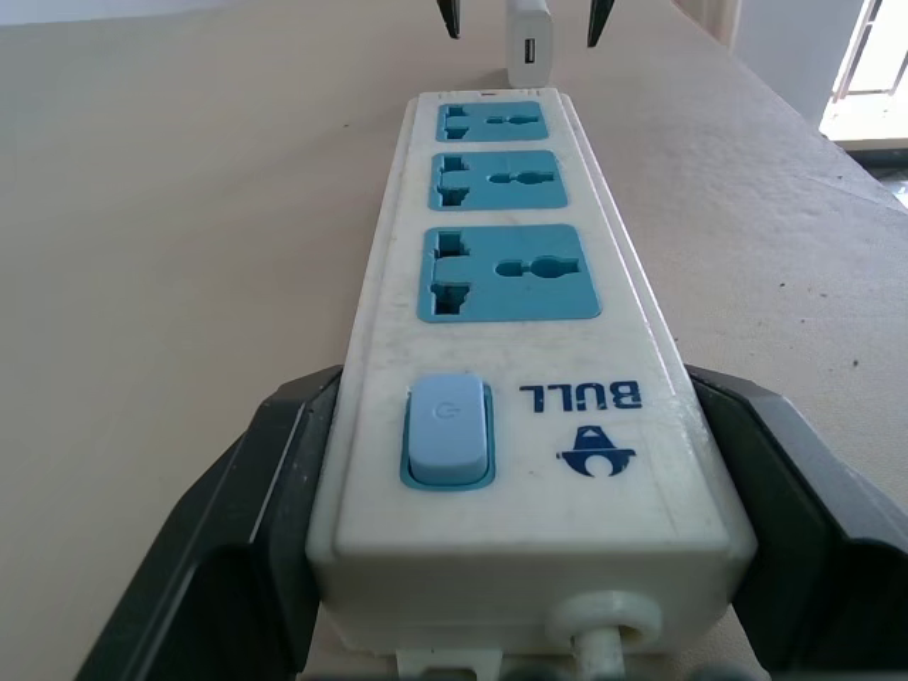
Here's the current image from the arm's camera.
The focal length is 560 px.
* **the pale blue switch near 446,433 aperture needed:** 1 centimetre
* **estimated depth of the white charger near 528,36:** 28 centimetres
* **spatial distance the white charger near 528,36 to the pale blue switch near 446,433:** 27 centimetres
